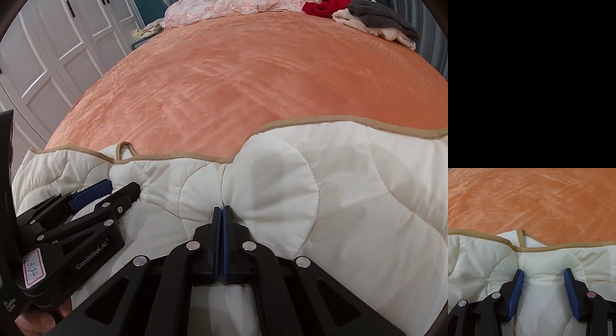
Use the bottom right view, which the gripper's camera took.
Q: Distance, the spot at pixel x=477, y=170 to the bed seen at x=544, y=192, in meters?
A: 0.318 m.
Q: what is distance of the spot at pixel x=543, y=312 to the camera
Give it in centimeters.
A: 9.8 cm.
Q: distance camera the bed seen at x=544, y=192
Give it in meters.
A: 0.208 m.
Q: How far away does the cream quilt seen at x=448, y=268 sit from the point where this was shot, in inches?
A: 4.1 in.
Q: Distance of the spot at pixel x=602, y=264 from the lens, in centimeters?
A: 11.2 cm.
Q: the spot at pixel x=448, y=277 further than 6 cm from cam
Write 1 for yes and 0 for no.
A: 1
